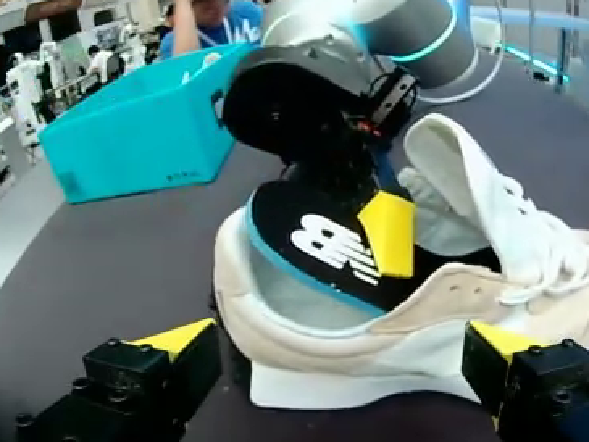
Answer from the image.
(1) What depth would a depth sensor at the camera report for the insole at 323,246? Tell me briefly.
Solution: I'd say 0.146 m.
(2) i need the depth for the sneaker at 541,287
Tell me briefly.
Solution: Depth: 0.133 m.
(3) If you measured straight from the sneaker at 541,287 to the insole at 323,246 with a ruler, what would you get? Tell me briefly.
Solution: Roughly 0.110 m.
